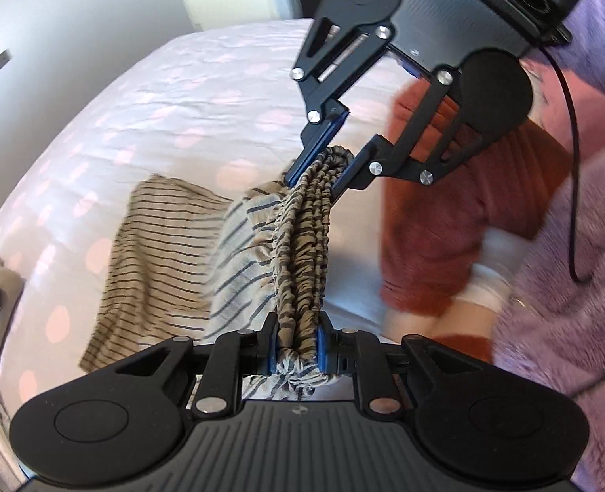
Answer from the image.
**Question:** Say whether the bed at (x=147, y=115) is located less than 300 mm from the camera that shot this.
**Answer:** no

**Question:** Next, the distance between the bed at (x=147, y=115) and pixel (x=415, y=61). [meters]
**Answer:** 0.760

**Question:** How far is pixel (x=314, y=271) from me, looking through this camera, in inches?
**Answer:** 5.5

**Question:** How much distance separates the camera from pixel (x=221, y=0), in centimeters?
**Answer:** 163.8

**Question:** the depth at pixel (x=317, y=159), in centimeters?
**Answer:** 17.0

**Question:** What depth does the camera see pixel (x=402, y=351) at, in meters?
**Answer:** 0.092

